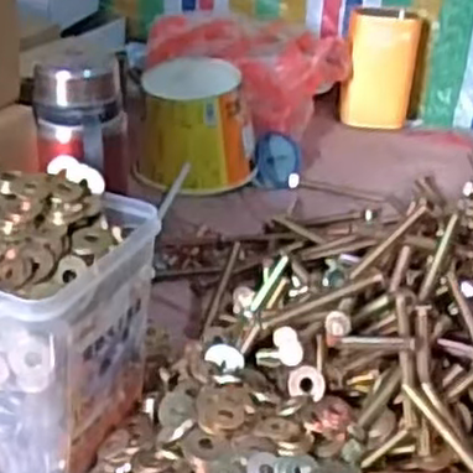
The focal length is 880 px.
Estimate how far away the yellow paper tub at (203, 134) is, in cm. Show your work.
Edge pixels: (196, 57), (196, 194)
Actual span ~ 14.9 cm
Span in pixels = 194 - 57 = 137 px
Depth = focal length * actual span / span in pixels = 880 * 14.9 / 137 = 95.7 cm
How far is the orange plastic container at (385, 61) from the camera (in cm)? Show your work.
Edge pixels: (388, 7), (373, 129)
Actual span ~ 15.4 cm
Span in pixels = sqrt((388 - 373)**2 + (129 - 7)**2) = 123 px
Depth = focal length * actual span / span in pixels = 880 * 15.4 / 123 = 110.2 cm
